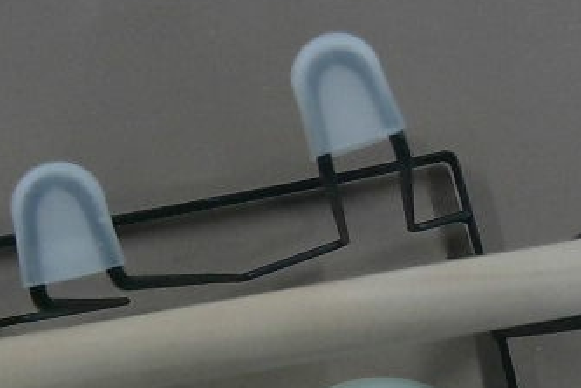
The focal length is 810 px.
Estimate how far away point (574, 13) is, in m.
0.333
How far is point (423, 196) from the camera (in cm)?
32.6
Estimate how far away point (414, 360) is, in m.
0.316
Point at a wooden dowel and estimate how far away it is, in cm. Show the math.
Location: (58, 367)
Endpoints: (196, 307), (208, 378)
Size in pixels = sqrt((208 - 196)^2 + (378 - 307)^2) = 72 px
True size: about 1.2 cm
Depth = focal length * true size / size in pixels = 810 * 1.2 / 72 = 13.5 cm
